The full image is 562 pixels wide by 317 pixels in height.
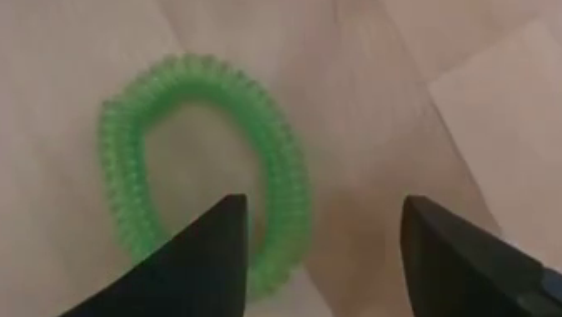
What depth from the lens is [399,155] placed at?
0.432 ft

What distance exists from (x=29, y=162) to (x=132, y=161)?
2.3cm

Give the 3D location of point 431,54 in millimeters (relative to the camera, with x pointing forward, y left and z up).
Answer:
(132, -37, 26)

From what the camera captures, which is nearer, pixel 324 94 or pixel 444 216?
pixel 444 216

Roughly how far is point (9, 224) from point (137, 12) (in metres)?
0.06

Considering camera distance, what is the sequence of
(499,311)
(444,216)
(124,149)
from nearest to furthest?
(499,311)
(444,216)
(124,149)

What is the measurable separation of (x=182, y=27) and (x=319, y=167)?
0.04 metres

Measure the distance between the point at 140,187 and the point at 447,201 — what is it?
0.240ft

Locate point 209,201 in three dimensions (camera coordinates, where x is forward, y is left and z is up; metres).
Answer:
(0.126, 0.016, -0.010)

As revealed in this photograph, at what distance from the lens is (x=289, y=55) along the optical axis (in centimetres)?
12.8

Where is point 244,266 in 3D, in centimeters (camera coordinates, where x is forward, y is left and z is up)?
(9.4, 0.6, -1.8)

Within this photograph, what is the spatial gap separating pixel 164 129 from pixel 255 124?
2.1 cm

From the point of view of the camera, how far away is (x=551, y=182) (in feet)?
0.45

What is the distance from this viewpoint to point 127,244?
12.1cm

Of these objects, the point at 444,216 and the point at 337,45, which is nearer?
the point at 444,216

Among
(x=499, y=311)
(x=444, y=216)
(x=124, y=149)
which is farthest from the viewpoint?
(x=124, y=149)

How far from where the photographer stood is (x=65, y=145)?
122mm

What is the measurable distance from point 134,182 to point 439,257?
0.222ft

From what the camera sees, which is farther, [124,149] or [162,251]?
[124,149]

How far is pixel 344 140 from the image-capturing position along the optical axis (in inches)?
5.11

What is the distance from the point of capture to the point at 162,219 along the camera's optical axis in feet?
0.41

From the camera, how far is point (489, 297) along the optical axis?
73 mm

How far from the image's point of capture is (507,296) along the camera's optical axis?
6.8 cm
